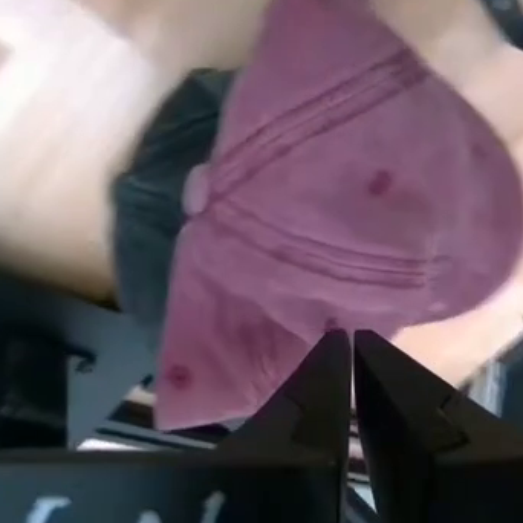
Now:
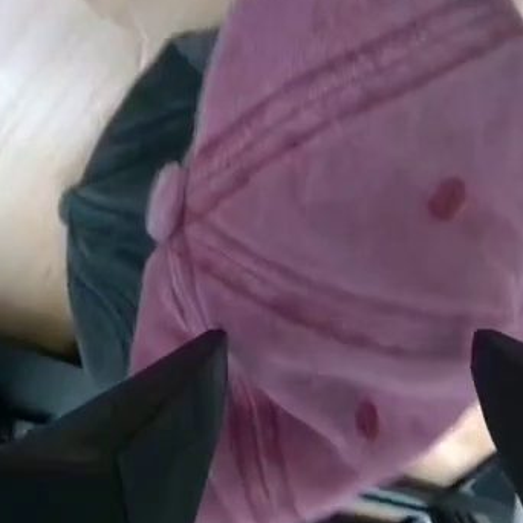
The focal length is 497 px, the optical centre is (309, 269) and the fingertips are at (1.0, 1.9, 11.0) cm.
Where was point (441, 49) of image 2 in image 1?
[372, 92]
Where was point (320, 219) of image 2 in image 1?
[301, 197]
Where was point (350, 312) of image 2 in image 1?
[321, 255]
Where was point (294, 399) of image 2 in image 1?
[284, 315]
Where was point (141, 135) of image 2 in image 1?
[167, 139]
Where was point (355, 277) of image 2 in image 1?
[326, 235]
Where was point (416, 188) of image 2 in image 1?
[361, 177]
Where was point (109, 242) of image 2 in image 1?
[147, 215]
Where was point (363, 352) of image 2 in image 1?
[330, 282]
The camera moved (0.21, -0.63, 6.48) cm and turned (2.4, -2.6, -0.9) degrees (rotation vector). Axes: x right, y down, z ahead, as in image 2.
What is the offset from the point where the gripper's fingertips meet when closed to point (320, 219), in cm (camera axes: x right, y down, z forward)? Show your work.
Same point in image 1: (301, 197)
Lens distortion: small
Without the rotation = (301, 197) rotated by (-2.4, 2.6, 0.9) degrees = (325, 218)
Parallax in x = 325 - 320 = 5 px, too small to triangulate
Depth ≈ 9.4 cm
Right of the camera = (x - centre x) * depth / focal length = (320 - 309) * 9.4 / 497 = 0.2 cm
Down from the camera = (y - centre y) * depth / focal length = (219 - 269) * 9.4 / 497 = -0.9 cm
From the fingertips = (right, down, depth) - fingertips = (0.2, -0.9, 9.4) - (1.0, 1.9, 11.0) = (-0.8, -2.8, -1.6) cm
Is that point where the fingertips would close? no
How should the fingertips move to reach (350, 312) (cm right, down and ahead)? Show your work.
Same point in image 1: (321, 255)
Lens distortion: small
Without the rotation = (321, 255) rotated by (-2.4, 2.6, 0.9) degrees = (344, 276)
Parallax in y = 276 - 312 = -36 px
Pixels from centre = 276 - 269 = 7 px
Depth = (focal length * move down - pixels from centre * move ahead) / parallax = (497 * (-0.63) - 7 * 6.48) / (-36) = (-313.11 - 45.36) / (-36) = -358.47 / (-36) = 10.0 cm
Right of the camera = (x - centre x) * depth / focal length = (350 - 309) * 10.0 / 497 = 0.8 cm
Down from the camera = (y - centre y) * depth / focal length = (312 - 269) * 10.0 / 497 = 0.9 cm
From the fingertips = (right, down, depth) - fingertips = (0.8, 0.9, 10.0) - (1.0, 1.9, 11.0) = (-0.2, -1.0, -1.0) cm
Is that point where the fingertips would close? maybe
